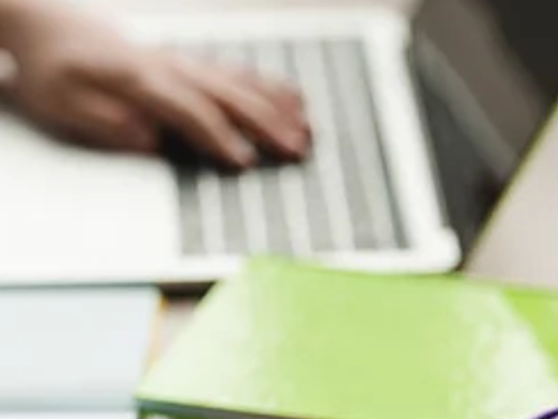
(1) Does the laptop keyboard fall at a range of less than 3 m from the camera?
Solution: yes
(2) Straight-line distance, the spot at pixel [470, 235] to the spot at pixel [281, 235]? Roughly is fine.
Solution: 0.1 m
(3) What's the distance from my viewpoint to the spot at pixel [470, 235]? Roughly is fine.
Solution: 1.3 m
(4) Length of the straight line joining the spot at pixel [367, 297] and the spot at pixel [69, 137]? Roughly is fine.
Solution: 0.3 m
(5) Tell me which of the spot at pixel [367, 297] and the spot at pixel [69, 137] is more distant from the lens.
Solution: the spot at pixel [69, 137]
